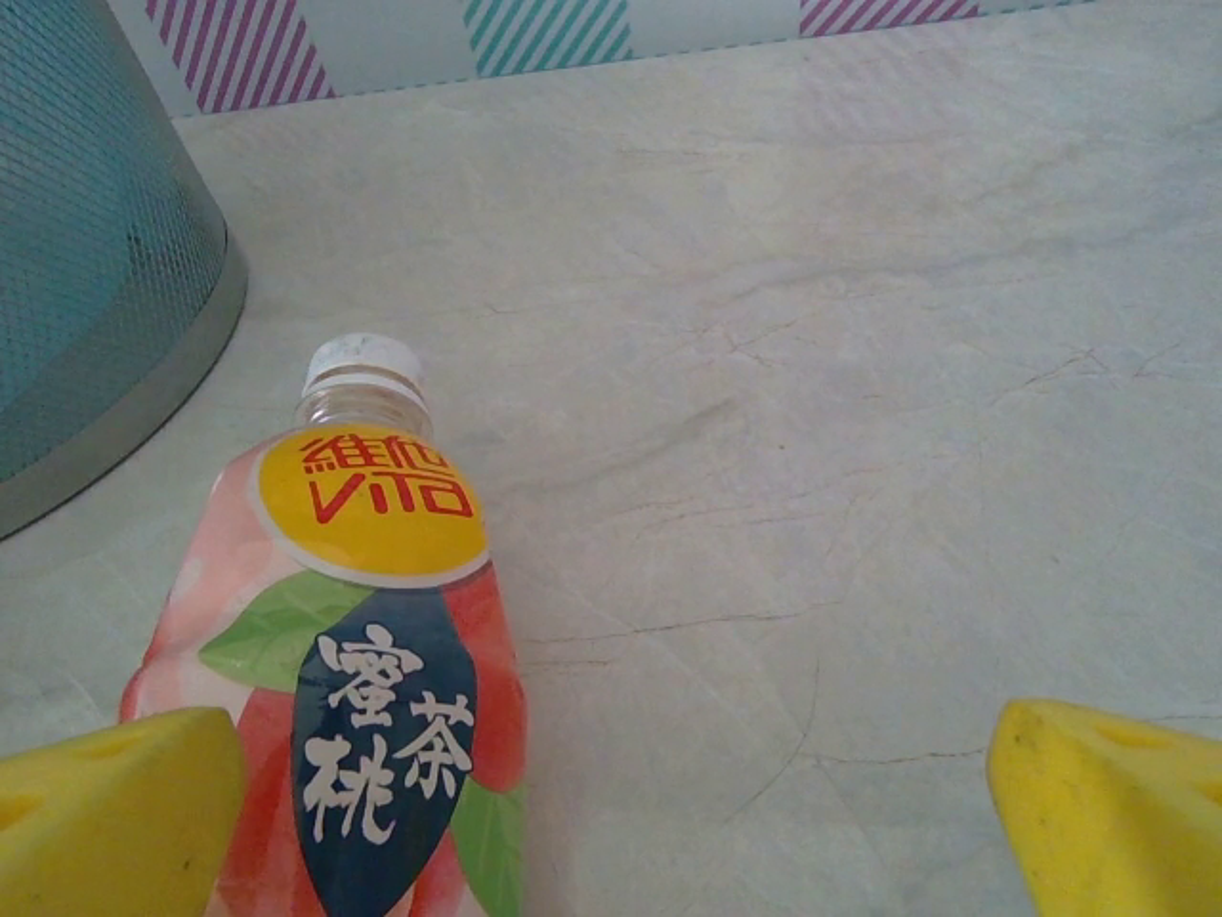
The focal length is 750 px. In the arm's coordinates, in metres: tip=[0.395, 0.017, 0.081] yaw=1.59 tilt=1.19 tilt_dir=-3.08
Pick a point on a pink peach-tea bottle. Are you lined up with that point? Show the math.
Pink peach-tea bottle: at (363, 650)
Where the gripper would land if lowered vertically: (660, 879)
Offset right in the picture ≈ -0.039 m
Offset up in the picture ≈ 0.020 m
Picture right, in the arm's axes = (cos(yaw), sin(yaw)) = (cos(1.59), sin(1.59)) = (-0.019, 1.000)
Picture up, in the arm's axes = (-sin(yaw), cos(yaw)) = (-1.000, -0.019)
Move = offset right × picture right + offset up × picture up = -0.039 × (-0.019, 1.000) + 0.020 × (-1.000, -0.019) = (-0.019, -0.039) m
Target = tip + move = (0.395, 0.017) + (-0.019, -0.039) = (0.376, -0.022) m
Length of the move = √((-0.019)² + (-0.039)²) = 0.043 m
Lined up (within 0.02 m)? 0.043 ≥ 0.02, so no
